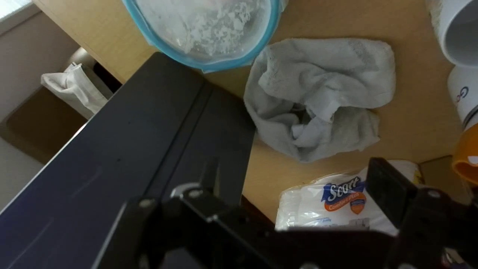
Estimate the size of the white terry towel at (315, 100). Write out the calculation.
Real size ≈ 19.1 cm
Endpoints: (244, 101), (391, 99)
Size in pixels = √((391 − 244)² + (101 − 99)²) = 147 px
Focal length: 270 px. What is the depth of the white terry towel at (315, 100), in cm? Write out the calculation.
Distance from the camera = focal length × real size ÷ size in pixels = 270 × 19.1 ÷ 147 = 35.1 cm
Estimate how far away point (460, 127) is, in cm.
39.6
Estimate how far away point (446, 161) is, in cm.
44.0
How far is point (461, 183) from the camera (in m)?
0.40
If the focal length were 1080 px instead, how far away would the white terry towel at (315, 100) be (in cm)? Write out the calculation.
Distance from the camera = focal length × real size ÷ size in pixels = 1080 × 19.1 ÷ 147 = 140.3 cm
